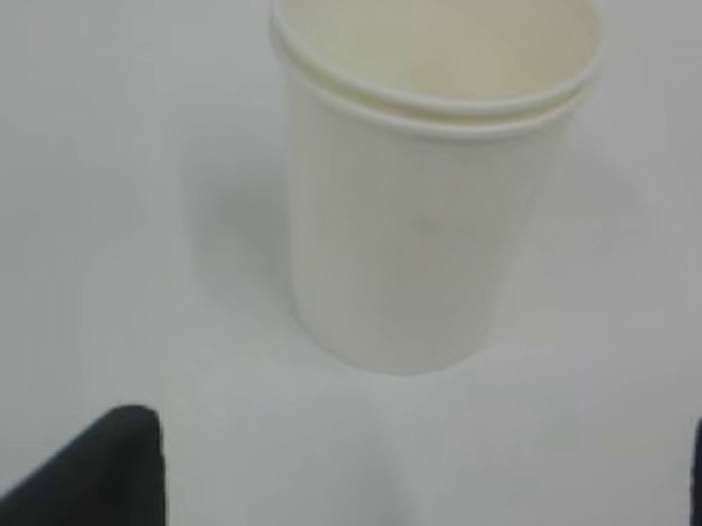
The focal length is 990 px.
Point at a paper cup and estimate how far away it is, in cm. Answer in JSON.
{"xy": [440, 53], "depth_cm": 24.9}
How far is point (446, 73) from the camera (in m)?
0.250
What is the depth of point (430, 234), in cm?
21.5
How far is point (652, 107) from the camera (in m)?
0.363
